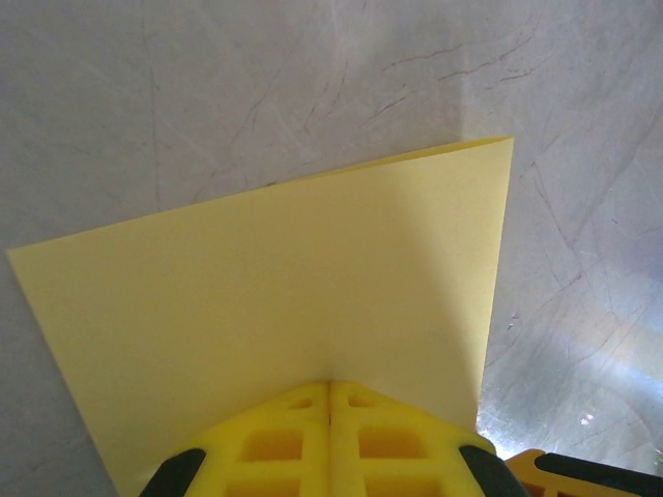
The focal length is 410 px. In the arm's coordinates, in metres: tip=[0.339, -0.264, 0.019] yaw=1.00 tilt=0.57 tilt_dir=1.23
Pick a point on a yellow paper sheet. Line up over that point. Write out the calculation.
Yellow paper sheet: pixel (180, 316)
Spot straight below the gripper: (325, 400)
Offset right in the picture ≈ -0.029 m
Offset up in the picture ≈ 0.031 m
Picture right, in the arm's axes = (cos(yaw), sin(yaw)) = (cos(1.00), sin(1.00)) = (0.540, 0.841)
Picture up, in the arm's axes = (-sin(yaw), cos(yaw)) = (-0.841, 0.540)
Move = offset right × picture right + offset up × picture up = -0.029 × (0.540, 0.841) + 0.031 × (-0.841, 0.540) = (-0.042, -0.008) m
Target = tip + move = (0.339, -0.264) + (-0.042, -0.008) = (0.297, -0.272) m
Distance to move = √((-0.042)² + (-0.008)²) = 0.043 m
Lined up to begin with (within 0.02 m)? 0.043 ≥ 0.02, so no
